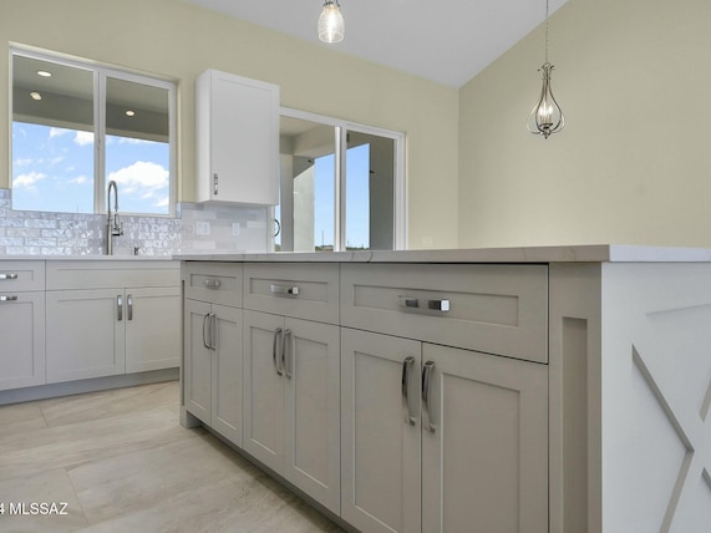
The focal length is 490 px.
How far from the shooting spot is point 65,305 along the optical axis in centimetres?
310

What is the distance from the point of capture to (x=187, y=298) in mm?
2482

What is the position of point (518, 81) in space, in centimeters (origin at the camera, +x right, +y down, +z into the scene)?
(176, -199, 532)

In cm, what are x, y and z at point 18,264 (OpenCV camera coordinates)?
(-198, -1, 292)

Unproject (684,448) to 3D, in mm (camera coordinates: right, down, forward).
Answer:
(755, 419, 1133)

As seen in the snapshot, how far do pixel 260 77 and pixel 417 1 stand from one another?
1576 mm

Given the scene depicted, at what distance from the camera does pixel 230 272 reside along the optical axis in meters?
2.08

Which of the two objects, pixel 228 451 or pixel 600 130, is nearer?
pixel 228 451

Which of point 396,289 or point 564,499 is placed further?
point 396,289

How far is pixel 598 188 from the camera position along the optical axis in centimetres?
469

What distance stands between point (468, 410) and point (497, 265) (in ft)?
1.07

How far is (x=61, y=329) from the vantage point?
10.1ft

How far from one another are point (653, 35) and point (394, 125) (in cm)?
248

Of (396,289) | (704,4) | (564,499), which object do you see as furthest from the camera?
(704,4)

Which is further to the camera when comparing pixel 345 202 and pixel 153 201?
pixel 345 202

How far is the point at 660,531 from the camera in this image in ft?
3.42

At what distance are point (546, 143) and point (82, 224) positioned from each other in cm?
435

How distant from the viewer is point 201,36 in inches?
159

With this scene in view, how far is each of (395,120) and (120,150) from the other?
9.33 feet

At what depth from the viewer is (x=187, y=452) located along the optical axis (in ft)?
7.26

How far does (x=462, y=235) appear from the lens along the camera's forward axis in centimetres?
599

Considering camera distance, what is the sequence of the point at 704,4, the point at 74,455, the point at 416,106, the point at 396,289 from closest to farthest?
1. the point at 396,289
2. the point at 74,455
3. the point at 704,4
4. the point at 416,106

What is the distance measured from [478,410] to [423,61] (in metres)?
4.97
